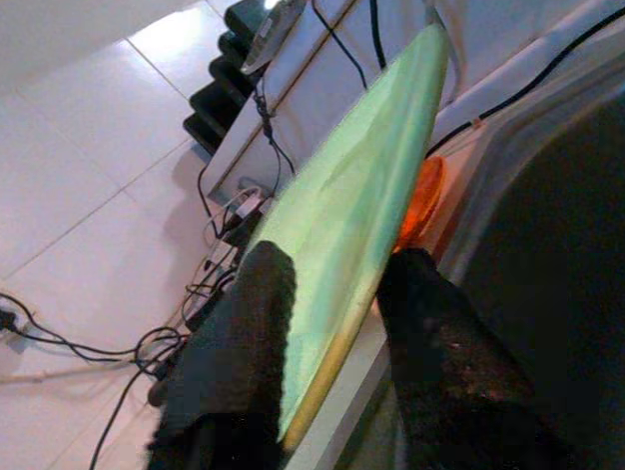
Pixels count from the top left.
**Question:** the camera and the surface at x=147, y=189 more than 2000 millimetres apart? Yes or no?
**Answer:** No.

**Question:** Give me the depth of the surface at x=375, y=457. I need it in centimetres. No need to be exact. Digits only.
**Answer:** 20

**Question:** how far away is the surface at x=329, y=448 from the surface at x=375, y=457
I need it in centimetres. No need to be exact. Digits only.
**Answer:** 3

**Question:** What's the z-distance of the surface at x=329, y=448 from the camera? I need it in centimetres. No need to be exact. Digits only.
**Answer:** 22

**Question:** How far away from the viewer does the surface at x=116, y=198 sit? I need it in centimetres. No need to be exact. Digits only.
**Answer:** 82

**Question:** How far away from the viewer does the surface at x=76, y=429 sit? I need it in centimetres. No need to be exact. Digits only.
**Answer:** 68

